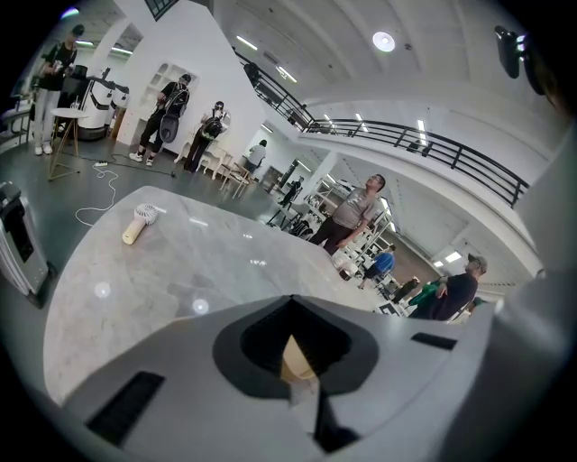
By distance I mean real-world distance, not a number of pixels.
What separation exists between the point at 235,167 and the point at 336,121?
11.976 ft

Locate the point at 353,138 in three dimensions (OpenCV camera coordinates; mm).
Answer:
(1539, -2238, 2730)

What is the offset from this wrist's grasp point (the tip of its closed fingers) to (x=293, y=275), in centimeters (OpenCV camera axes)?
(0.7, 11.7, 40.2)

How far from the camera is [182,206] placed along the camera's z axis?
16.40 inches

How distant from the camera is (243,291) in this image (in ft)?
1.058

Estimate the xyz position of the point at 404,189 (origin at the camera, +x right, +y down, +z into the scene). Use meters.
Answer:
(2.785, -1.036, 2.668)

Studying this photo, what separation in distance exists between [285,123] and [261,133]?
95.2 centimetres

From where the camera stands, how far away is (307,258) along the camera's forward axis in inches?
28.36

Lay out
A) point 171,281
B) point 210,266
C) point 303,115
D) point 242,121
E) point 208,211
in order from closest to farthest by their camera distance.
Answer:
point 171,281 → point 210,266 → point 208,211 → point 242,121 → point 303,115

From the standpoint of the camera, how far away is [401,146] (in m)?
2.144

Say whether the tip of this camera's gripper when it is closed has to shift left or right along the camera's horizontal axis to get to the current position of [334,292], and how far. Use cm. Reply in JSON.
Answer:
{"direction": "right", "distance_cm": 20.3}

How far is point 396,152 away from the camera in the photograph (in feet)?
6.472

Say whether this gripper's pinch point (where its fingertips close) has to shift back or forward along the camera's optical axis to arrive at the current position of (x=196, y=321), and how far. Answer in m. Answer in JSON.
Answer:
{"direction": "back", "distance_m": 0.051}

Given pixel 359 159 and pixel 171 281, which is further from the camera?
pixel 359 159

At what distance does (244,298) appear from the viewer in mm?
305

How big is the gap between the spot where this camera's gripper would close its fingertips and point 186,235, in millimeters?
381

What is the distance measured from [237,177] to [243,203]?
1.864 ft

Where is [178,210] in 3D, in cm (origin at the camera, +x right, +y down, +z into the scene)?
(-37.6, -7.1, 38.3)

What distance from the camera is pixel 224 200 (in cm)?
235.2

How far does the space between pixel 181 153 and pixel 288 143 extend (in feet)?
12.454

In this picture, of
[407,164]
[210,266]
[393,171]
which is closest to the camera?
[210,266]

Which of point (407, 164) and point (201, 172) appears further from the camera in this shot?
point (201, 172)

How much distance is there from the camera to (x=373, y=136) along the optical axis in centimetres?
272.8

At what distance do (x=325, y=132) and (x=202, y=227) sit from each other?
17.263ft

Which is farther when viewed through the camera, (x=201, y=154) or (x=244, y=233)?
(x=201, y=154)

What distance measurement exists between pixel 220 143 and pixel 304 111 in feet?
12.387

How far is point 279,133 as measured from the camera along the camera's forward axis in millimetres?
4373
